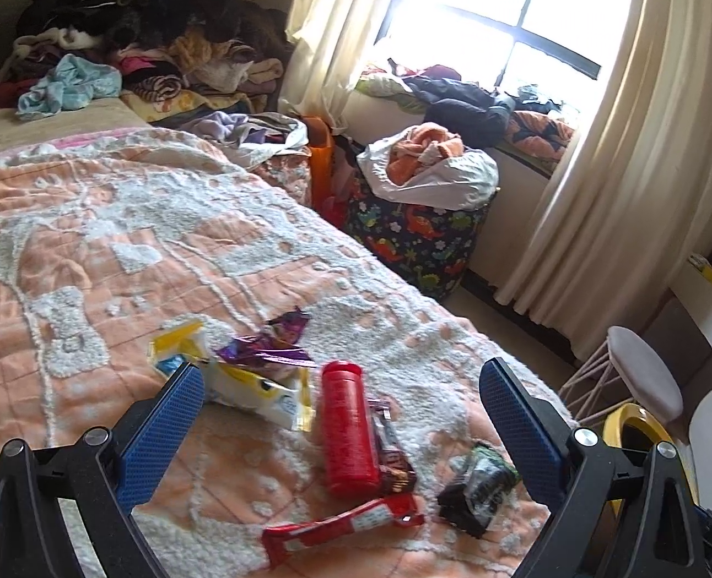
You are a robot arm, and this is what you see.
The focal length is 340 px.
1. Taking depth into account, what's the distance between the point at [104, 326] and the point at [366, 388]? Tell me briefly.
The straight-line distance between the point at [104, 326] and the point at [366, 388] is 20.9 cm.
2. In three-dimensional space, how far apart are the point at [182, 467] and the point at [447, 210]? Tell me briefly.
Measured in 3D, the distance from the point at [182, 467] to the point at [447, 210] is 103.2 cm.
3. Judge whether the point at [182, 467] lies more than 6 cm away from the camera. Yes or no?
Yes
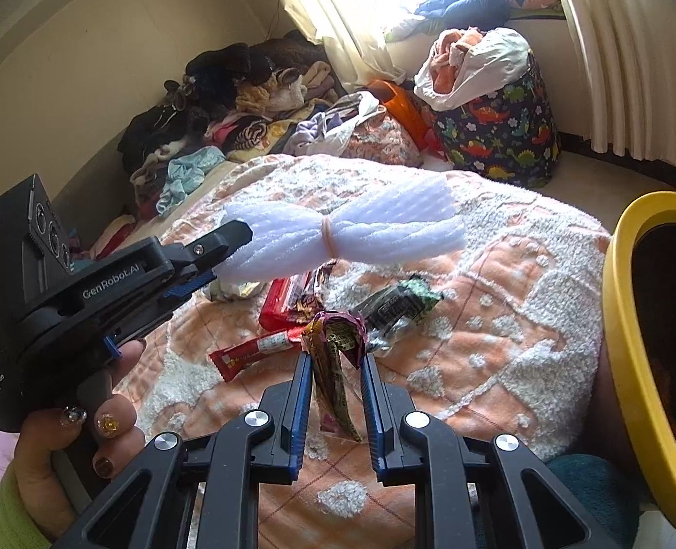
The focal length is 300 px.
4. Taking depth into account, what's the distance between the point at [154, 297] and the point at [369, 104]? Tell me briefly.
The straight-line distance between the point at [154, 297] and the point at [369, 104] is 144.1 cm.
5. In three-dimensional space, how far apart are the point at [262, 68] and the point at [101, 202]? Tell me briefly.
Measured in 3D, the distance from the point at [262, 68] to the point at [101, 202] is 143.3 cm.
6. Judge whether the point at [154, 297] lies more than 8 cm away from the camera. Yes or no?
Yes
